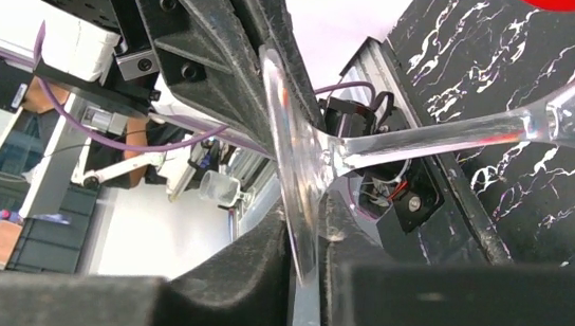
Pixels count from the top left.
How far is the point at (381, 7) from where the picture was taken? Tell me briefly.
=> 768 mm or so.
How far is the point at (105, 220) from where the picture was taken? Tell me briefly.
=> 2626 mm or so.
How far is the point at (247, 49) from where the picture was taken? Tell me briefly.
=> 149 mm or so.
